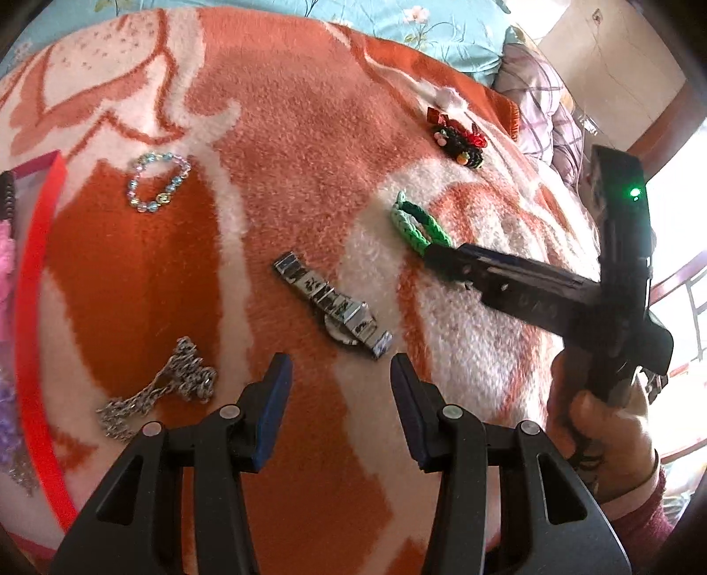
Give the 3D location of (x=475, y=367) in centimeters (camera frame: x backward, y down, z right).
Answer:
(-16.1, 5.2, 9.1)

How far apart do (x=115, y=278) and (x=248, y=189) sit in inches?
4.61

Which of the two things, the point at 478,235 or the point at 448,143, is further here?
the point at 448,143

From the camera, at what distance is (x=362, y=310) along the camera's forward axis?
6.13 inches

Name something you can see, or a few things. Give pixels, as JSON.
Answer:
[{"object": "tray", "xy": [37, 283]}]

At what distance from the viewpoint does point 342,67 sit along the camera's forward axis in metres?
0.293

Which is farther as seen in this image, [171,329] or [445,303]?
[445,303]

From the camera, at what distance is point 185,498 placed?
0.099 meters

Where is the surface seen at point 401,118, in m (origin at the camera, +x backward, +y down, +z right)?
(-0.279, -0.208, 0.074)

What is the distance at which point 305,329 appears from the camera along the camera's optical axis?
0.507ft

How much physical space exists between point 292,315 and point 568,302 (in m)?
0.145

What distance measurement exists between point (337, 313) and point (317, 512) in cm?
11.1

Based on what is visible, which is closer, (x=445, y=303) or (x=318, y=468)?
(x=318, y=468)

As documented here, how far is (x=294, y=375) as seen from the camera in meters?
0.141

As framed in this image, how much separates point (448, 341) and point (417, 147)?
213mm

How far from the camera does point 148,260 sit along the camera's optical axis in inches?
5.99

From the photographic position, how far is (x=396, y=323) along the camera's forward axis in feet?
0.549

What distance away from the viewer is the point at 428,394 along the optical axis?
8.7 centimetres
